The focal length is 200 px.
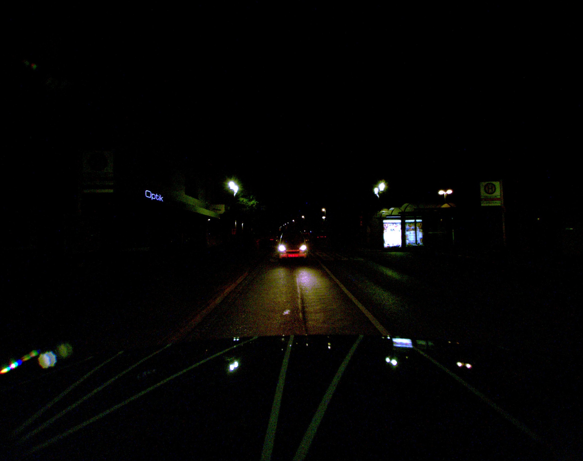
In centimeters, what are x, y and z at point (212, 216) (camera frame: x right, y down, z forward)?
(-660, -138, 1694)

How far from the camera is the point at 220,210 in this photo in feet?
61.0

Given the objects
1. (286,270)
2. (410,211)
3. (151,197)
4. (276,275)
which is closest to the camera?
(276,275)

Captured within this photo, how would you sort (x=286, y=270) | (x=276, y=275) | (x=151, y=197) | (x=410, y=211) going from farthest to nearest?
(x=410, y=211) → (x=151, y=197) → (x=286, y=270) → (x=276, y=275)

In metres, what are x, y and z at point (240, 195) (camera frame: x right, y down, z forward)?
(-4.47, -3.18, 17.60)

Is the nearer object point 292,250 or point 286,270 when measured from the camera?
point 286,270

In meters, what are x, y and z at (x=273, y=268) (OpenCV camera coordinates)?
(-0.85, 1.62, 9.20)

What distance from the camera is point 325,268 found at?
349 inches

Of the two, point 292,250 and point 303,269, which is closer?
point 303,269

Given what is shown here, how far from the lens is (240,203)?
17.7 meters

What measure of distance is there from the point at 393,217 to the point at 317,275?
735cm

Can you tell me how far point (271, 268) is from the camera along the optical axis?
368 inches

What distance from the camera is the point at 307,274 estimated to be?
791 cm

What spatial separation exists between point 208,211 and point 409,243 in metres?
18.8

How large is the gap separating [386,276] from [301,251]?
4017mm

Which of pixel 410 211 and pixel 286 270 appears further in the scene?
pixel 410 211

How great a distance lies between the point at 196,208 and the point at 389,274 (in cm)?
1235

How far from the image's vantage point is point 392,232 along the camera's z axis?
45.2 ft

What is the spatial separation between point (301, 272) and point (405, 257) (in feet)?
22.4

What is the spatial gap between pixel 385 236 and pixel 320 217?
56.8m

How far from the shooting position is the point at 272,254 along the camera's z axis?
15.1m

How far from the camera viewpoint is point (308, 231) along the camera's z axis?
206 ft

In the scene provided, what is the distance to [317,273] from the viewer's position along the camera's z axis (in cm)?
791
